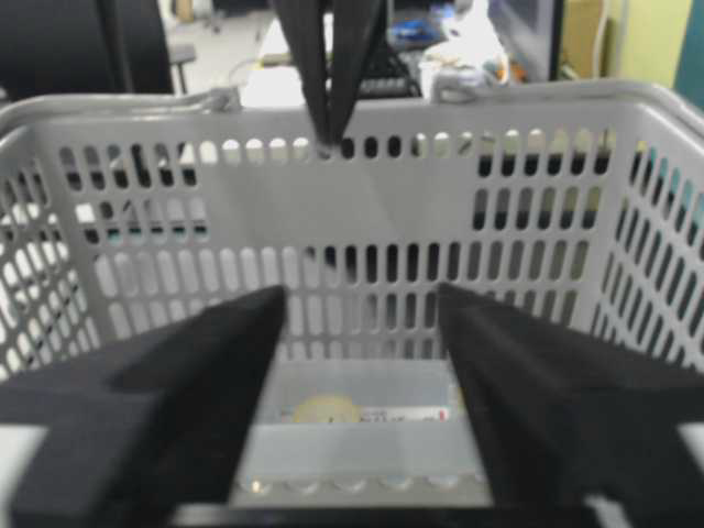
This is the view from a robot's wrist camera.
Please verify whether the lens is less than 10cm from pixel (x=603, y=509). yes
Give me the depth of pixel (x=25, y=431). Round it. Reply in plain English. Along the camera's viewing axis, pixel (x=25, y=431) is 8cm out.
Tell me the distance from the camera to pixel (x=672, y=374). Round it. Reply in plain English. From the viewpoint of this photo, pixel (x=672, y=374) is 9cm away.
Which one is closer up, pixel (x=90, y=449) or pixel (x=198, y=371)? Reply in plain English. Pixel (x=90, y=449) and pixel (x=198, y=371) differ in depth, and the closer of them is pixel (x=90, y=449).
